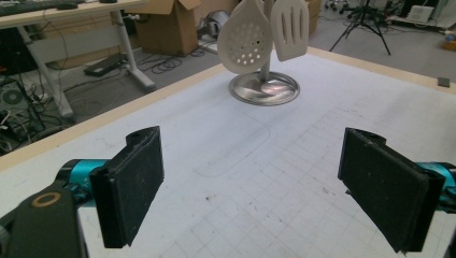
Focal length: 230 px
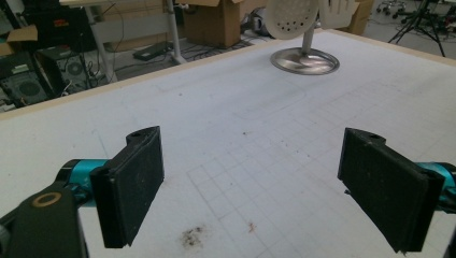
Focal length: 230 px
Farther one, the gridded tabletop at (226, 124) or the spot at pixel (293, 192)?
The gridded tabletop at (226, 124).

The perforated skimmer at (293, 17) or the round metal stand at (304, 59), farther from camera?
The round metal stand.

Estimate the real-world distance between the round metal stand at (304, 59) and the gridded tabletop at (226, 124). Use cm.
27.6 cm.

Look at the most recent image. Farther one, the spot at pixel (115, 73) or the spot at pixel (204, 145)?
The spot at pixel (115, 73).

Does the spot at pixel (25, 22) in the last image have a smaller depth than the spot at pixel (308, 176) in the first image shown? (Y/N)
N.

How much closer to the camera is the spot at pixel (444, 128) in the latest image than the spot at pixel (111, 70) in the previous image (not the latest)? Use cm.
175.3 cm.

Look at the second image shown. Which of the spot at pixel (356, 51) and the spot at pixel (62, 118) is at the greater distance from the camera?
The spot at pixel (356, 51).

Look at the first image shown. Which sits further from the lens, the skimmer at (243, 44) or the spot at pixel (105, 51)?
The spot at pixel (105, 51).

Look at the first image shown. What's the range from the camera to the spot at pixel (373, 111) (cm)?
41.6 cm.

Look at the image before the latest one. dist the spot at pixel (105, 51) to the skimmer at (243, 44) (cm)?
228.1 cm.

